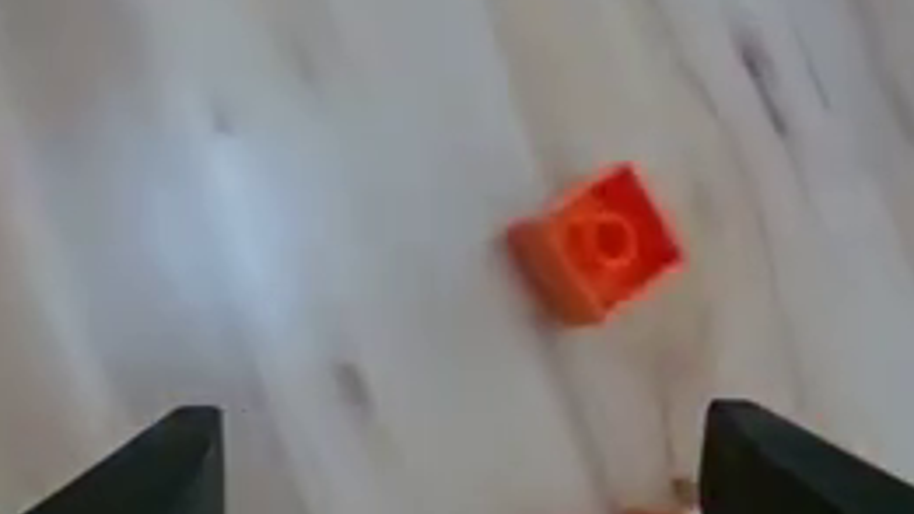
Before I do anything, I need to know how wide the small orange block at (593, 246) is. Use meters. 0.038 m
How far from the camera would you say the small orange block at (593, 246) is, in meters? 0.290 m
